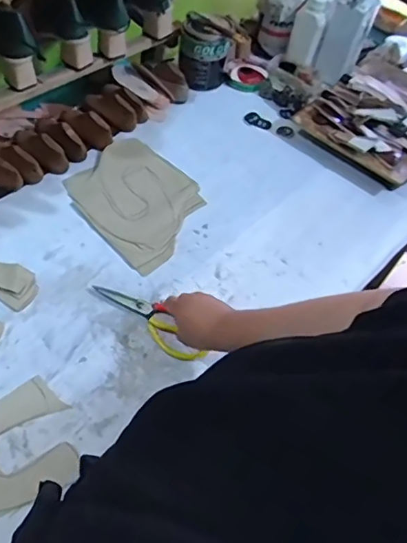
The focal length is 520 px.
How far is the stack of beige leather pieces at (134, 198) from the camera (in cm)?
98.4
